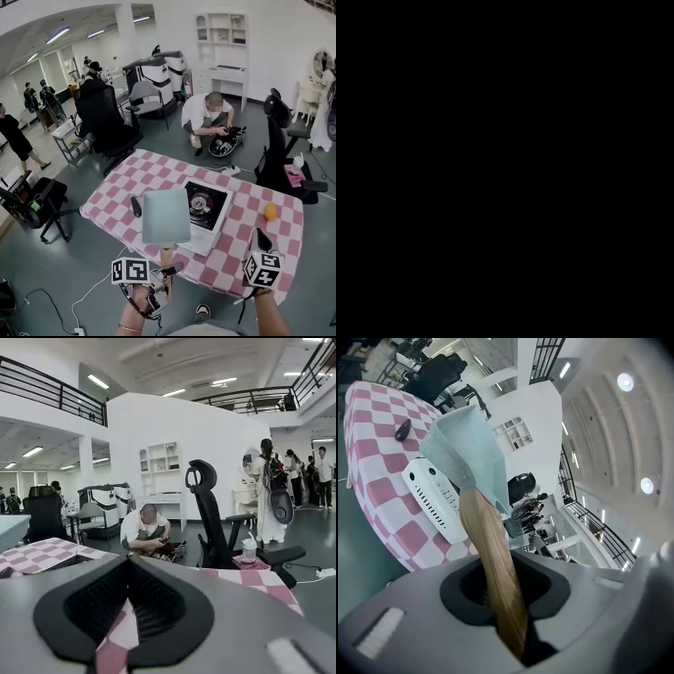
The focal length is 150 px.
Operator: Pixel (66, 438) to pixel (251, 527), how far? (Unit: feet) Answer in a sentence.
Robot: A straight line from pixel (66, 438) to pixel (251, 527) would be 17.1 feet long.
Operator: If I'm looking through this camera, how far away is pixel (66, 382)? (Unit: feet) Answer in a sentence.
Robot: The distance between the lens and pixel (66, 382) is 8.2 feet.
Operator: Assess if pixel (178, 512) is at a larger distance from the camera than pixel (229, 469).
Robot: Yes.
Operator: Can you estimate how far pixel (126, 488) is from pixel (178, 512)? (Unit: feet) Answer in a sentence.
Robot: The distance separating pixel (178, 512) and pixel (126, 488) is roughly 4.6 feet.
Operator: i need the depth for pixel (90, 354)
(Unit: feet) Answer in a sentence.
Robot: Relative to the camera, pixel (90, 354) sits at a depth of 9.6 feet.
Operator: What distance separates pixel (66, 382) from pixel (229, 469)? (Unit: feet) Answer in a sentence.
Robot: Measured in 3D, the distance from pixel (66, 382) to pixel (229, 469) is 15.4 feet.
